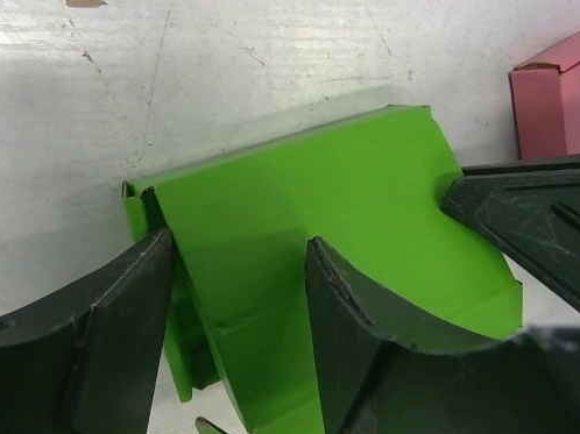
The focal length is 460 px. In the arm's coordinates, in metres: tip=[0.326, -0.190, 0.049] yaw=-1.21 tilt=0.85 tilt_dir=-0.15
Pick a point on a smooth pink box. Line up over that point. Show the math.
Smooth pink box: at (572, 90)
Going straight down, the gripper lands at: (239, 244)
Offset right in the picture ~ 0.195 m
Offset up in the picture ~ 0.056 m
Picture right, in the arm's axes = (cos(yaw), sin(yaw)) = (cos(-1.21), sin(-1.21)) = (0.353, -0.936)
Picture up, in the arm's axes = (-sin(yaw), cos(yaw)) = (0.936, 0.353)
Move = offset right * picture right + offset up * picture up = 0.195 * (0.353, -0.936) + 0.056 * (0.936, 0.353) = (0.121, -0.163) m
New position = tip + move = (0.326, -0.190) + (0.121, -0.163) = (0.447, -0.353) m
Length of the move = sqrt(0.121**2 + (-0.163)**2) = 0.203 m
Lined up to begin with (within 0.02 m)? 0.203 >= 0.02, so no
